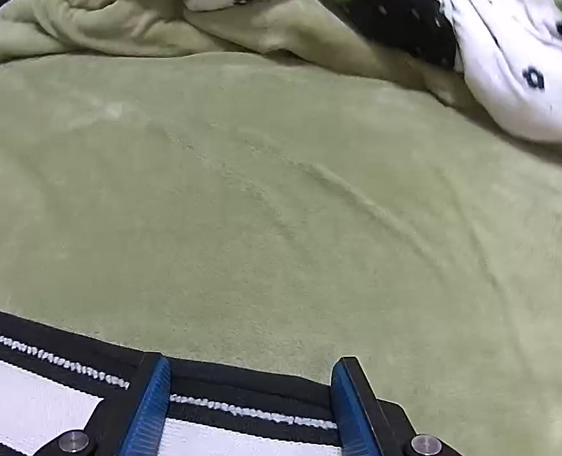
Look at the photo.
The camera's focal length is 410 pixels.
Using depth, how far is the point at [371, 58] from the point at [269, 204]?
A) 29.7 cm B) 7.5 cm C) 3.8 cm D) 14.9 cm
A
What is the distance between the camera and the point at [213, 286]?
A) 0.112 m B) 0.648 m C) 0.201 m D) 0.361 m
C
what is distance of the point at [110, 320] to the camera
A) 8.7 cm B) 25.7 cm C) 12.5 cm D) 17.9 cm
D
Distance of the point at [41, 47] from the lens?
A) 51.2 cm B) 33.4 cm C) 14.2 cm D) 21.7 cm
A
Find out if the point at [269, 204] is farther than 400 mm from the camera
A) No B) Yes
A
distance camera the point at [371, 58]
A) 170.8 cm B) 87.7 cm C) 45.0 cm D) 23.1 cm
C
